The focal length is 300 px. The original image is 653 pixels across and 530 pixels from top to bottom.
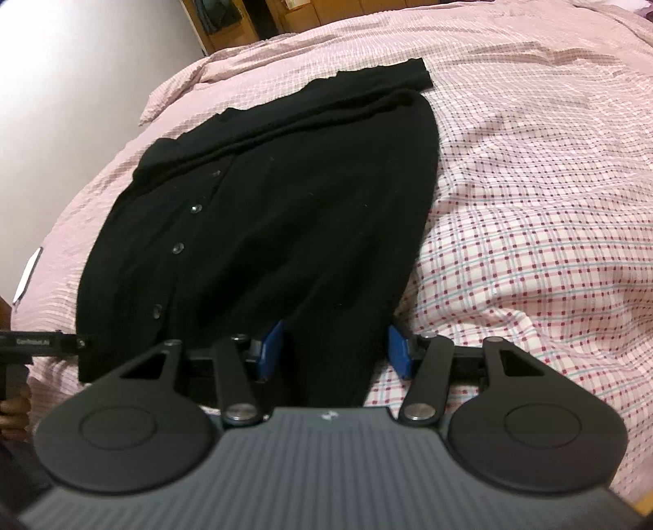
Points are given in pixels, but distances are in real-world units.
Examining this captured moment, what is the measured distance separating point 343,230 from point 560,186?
0.522ft

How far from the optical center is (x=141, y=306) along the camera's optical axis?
8.80 inches

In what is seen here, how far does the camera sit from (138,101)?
6.331 feet

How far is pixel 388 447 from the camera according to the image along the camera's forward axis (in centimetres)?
4.7

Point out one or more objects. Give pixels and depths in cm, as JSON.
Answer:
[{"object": "cardigan", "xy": [285, 212], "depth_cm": 21.8}]

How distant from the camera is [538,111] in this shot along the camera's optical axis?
22.0 centimetres

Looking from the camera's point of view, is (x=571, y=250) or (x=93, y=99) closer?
(x=571, y=250)

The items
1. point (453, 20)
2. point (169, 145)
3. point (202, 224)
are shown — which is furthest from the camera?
point (453, 20)

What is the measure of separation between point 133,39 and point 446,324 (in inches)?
123.45

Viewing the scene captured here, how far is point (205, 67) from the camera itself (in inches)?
41.02

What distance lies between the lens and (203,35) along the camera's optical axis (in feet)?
8.682

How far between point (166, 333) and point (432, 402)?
0.666 feet

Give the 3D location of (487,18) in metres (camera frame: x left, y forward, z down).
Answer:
(-0.520, 0.687, -0.795)

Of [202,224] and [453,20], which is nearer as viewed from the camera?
[202,224]

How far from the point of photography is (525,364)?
0.232 feet

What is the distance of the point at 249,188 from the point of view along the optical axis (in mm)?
265

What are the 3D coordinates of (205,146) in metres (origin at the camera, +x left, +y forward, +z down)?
(0.175, 0.374, -0.148)

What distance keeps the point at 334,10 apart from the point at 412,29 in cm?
215.5
